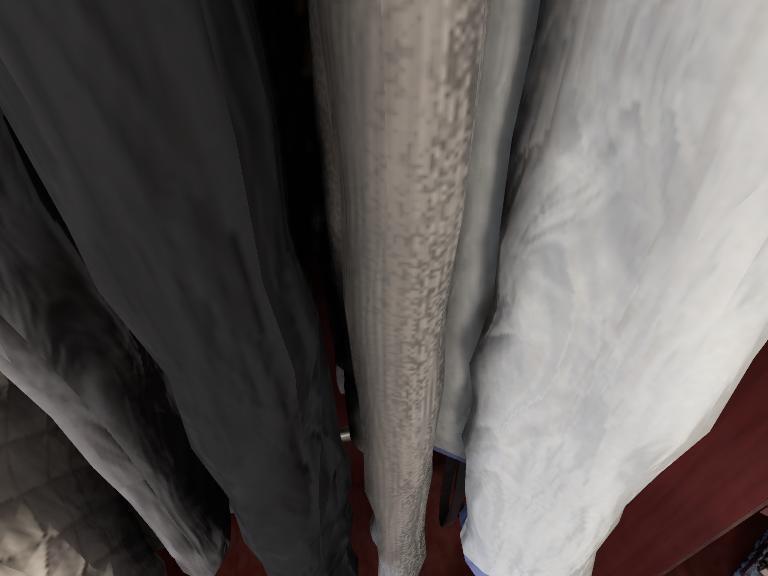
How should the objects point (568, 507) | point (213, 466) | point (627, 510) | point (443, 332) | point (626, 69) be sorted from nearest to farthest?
point (626, 69) < point (213, 466) < point (443, 332) < point (568, 507) < point (627, 510)

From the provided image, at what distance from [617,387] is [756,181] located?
0.116 metres

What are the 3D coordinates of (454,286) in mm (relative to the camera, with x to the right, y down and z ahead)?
(59, -1, 367)

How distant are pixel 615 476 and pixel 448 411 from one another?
0.230 meters

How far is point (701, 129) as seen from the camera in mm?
146

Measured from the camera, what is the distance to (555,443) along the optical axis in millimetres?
286

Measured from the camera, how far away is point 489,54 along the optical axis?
0.864 feet

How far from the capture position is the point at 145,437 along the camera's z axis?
24.6 cm

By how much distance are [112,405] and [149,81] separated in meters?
0.184

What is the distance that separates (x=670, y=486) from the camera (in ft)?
2.540

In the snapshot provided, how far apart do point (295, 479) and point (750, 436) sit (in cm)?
67.6

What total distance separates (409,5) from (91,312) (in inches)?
7.48

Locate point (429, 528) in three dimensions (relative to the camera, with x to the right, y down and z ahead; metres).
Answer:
(0.157, 0.830, 1.525)

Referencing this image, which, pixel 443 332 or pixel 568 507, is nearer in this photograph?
pixel 443 332

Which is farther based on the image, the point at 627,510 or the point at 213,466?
the point at 627,510

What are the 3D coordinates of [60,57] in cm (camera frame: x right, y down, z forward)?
(-6.5, -4.6, 8.9)

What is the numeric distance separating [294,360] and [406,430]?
6.08 inches

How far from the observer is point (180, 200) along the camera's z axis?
11.4 centimetres

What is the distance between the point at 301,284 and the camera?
18.3 cm

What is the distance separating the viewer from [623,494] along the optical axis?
27.8 centimetres

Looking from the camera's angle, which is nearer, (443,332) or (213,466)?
(213,466)

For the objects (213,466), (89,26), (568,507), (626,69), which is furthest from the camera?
(568,507)

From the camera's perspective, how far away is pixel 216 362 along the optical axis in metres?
0.161
